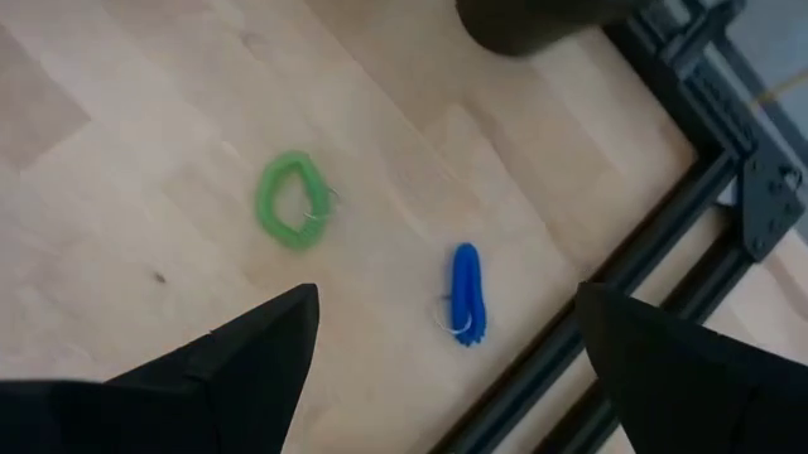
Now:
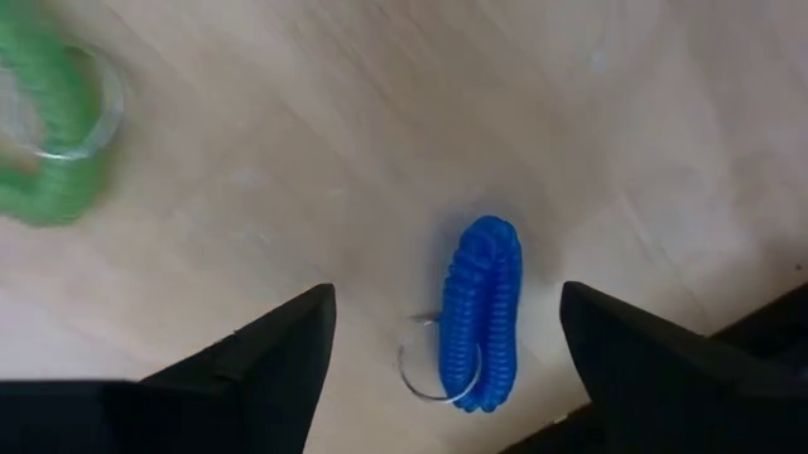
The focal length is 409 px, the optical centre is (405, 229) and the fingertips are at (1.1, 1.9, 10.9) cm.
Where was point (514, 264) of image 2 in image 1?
[477, 262]
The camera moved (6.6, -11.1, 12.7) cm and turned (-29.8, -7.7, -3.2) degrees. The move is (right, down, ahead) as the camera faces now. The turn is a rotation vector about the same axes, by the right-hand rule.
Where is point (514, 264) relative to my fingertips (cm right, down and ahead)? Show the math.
Same point in image 1: (477, 262)
Lens distortion: small
With the camera's turn undone = (477, 262) rotated by (29.8, 7.7, 3.2) degrees = (551, 40)
Shift in y = 40 − 264 = -224 px
Pixels from centre = 40 − 229 = -189 px
Depth = (focal length × move down − pixels from centre × move ahead) ÷ shift = (409 × (-11.1) − (-189) × 12.7) ÷ (-224) = (-4539.9 − (-2400.3)) ÷ (-224) = -2139.6 ÷ (-224) = 9.6 cm
Right of the camera = (x − centre x) × depth ÷ focal length = (514 − 405) × 9.6 ÷ 409 = 2.6 cm
Down from the camera = (y − centre y) × depth ÷ focal length = (264 − 229) × 9.6 ÷ 409 = 0.8 cm
From the fingertips = (right, down, depth) − fingertips = (2.6, 0.8, 9.6) − (1.1, 1.9, 10.9) = (1.5, -1.1, -1.3) cm
Would the fingertips close on that exact spot? maybe
